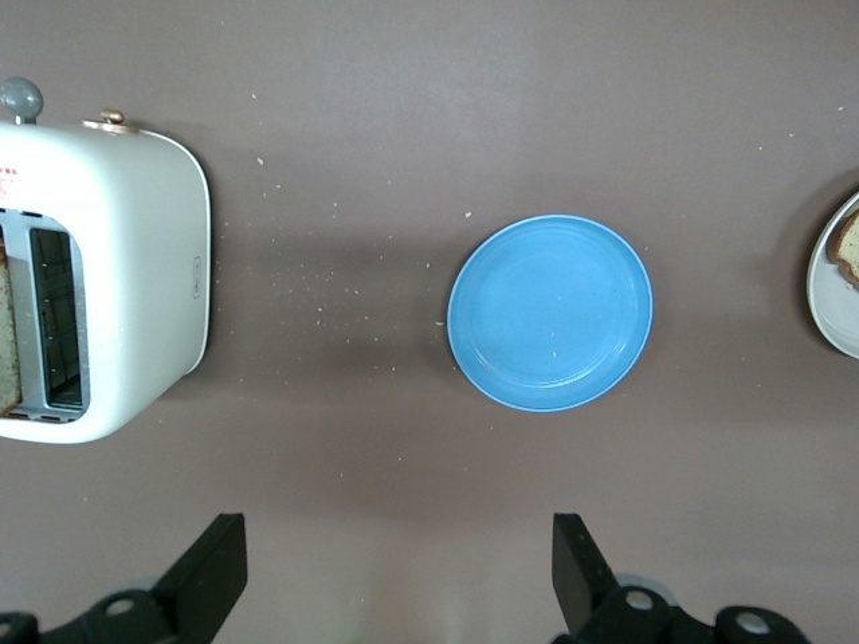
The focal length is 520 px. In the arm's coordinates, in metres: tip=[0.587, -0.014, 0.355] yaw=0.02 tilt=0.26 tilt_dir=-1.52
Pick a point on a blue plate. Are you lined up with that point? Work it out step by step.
Blue plate: at (550, 311)
Where the gripper would land: (419, 265)
Offset right in the picture: about 0.130 m
Offset up in the picture: about -0.048 m
Picture right, in the arm's axes = (cos(yaw), sin(yaw)) = (cos(0.02), sin(0.02)) = (1.000, 0.020)
Picture up, in the arm's axes = (-sin(yaw), cos(yaw)) = (-0.020, 1.000)
Move = offset right * picture right + offset up * picture up = 0.130 * (1.000, 0.020) + (-0.048) * (-0.020, 1.000) = (0.131, -0.045) m
Goal = tip + move = (0.587, -0.014) + (0.131, -0.045) = (0.718, -0.059) m
Distance to move = sqrt(0.131^2 + (-0.045)^2) = 0.139 m
Lined up (within 0.02 m)? 0.139 >= 0.02, so no
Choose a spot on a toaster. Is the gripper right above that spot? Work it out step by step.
Toaster: at (105, 228)
Where the gripper would land: (419, 265)
Offset right in the picture: about -0.199 m
Offset up in the picture: about 0.065 m
Picture right, in the arm's axes = (cos(yaw), sin(yaw)) = (cos(0.02), sin(0.02)) = (1.000, 0.020)
Picture up, in the arm's axes = (-sin(yaw), cos(yaw)) = (-0.020, 1.000)
Move = offset right * picture right + offset up * picture up = -0.199 * (1.000, 0.020) + 0.065 * (-0.020, 1.000) = (-0.200, 0.061) m
Goal = tip + move = (0.587, -0.014) + (-0.200, 0.061) = (0.387, 0.047) m
Distance to move = sqrt((-0.200)^2 + 0.061^2) = 0.209 m
Lined up (within 0.02 m)? 0.209 >= 0.02, so no
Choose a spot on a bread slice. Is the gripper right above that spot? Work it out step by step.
Bread slice: at (10, 381)
Where the gripper would land: (419, 265)
Offset right in the picture: about -0.282 m
Offset up in the picture: about -0.037 m
Picture right, in the arm's axes = (cos(yaw), sin(yaw)) = (cos(0.02), sin(0.02)) = (1.000, 0.020)
Picture up, in the arm's axes = (-sin(yaw), cos(yaw)) = (-0.020, 1.000)
Move = offset right * picture right + offset up * picture up = -0.282 * (1.000, 0.020) + (-0.037) * (-0.020, 1.000) = (-0.281, -0.043) m
Goal = tip + move = (0.587, -0.014) + (-0.281, -0.043) = (0.306, -0.057) m
Distance to move = sqrt((-0.281)^2 + (-0.043)^2) = 0.284 m
Lined up (within 0.02 m)? 0.284 >= 0.02, so no
